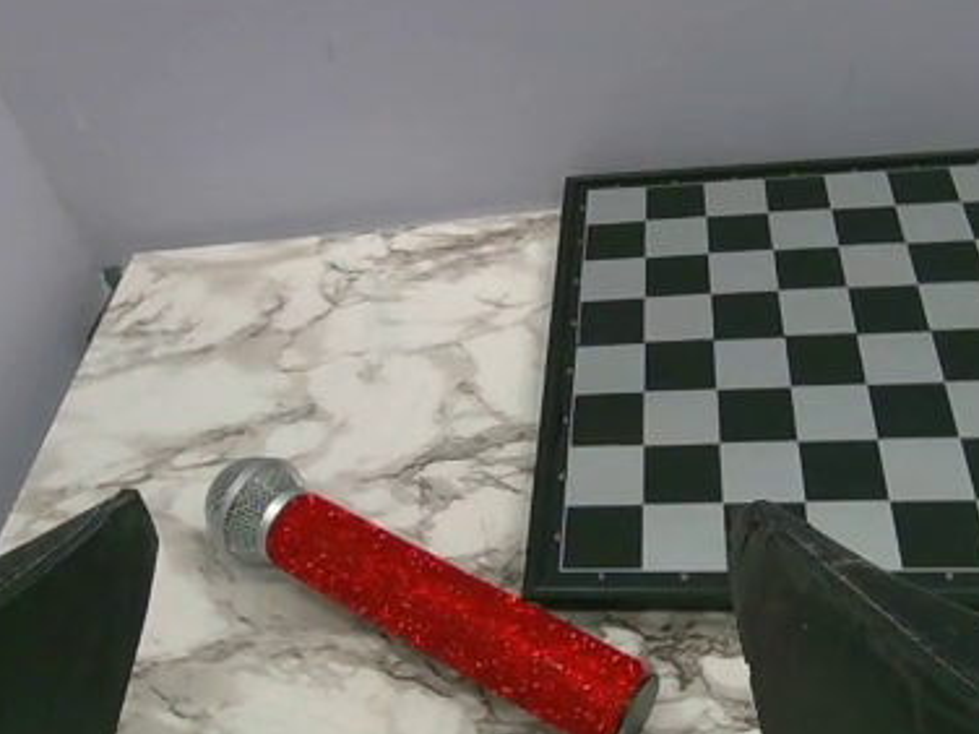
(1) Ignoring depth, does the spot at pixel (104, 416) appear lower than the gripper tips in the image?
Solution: No
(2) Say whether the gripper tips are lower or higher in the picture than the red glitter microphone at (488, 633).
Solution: Higher
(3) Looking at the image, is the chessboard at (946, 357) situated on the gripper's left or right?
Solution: Right
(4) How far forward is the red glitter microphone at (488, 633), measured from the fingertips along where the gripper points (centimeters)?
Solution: 11.1 centimeters
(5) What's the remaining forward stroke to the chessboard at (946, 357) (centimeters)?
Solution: 25.1 centimeters
